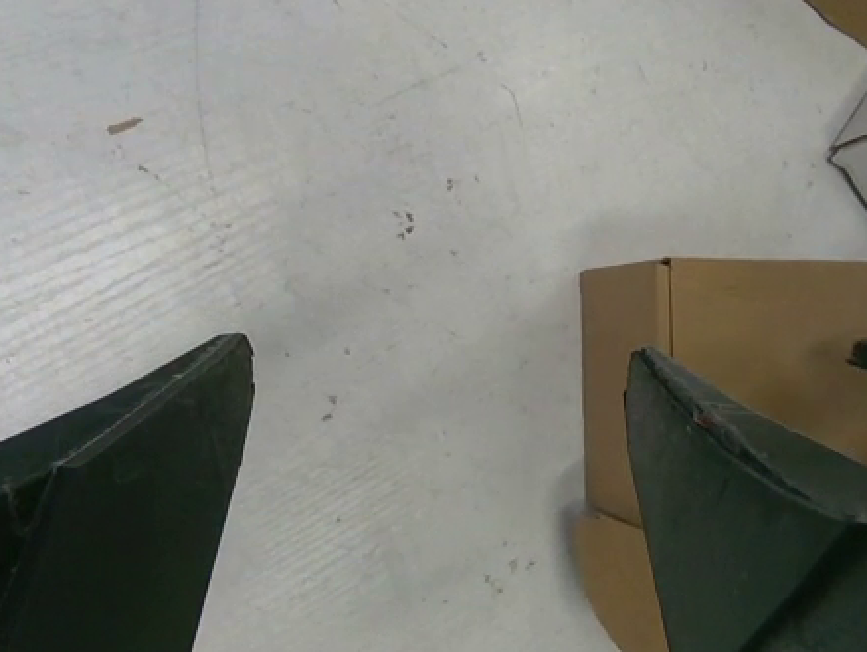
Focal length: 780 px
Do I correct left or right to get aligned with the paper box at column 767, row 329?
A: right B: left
A
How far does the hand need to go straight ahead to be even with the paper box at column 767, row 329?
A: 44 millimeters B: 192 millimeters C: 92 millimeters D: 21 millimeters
C
